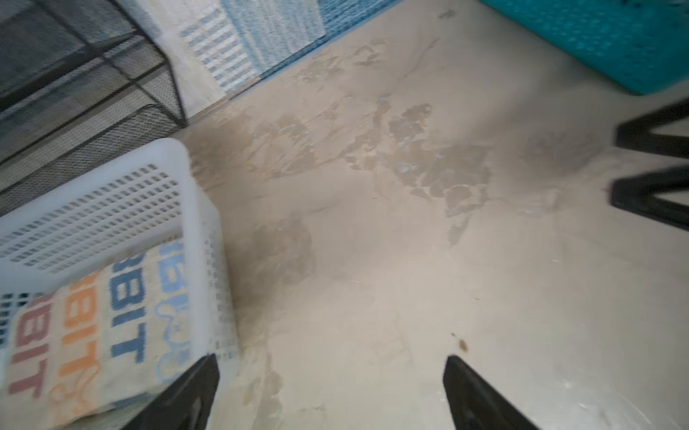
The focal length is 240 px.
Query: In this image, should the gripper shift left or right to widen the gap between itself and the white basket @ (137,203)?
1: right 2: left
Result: 1
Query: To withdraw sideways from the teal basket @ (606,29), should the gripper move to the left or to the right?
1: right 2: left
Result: 2
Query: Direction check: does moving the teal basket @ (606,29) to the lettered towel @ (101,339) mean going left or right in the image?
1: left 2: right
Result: 1
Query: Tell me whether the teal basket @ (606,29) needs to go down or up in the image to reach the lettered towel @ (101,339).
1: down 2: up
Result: 1
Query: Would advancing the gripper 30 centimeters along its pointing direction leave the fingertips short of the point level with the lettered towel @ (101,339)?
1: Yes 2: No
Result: 2
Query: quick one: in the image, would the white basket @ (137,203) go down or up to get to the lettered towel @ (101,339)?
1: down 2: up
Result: 1
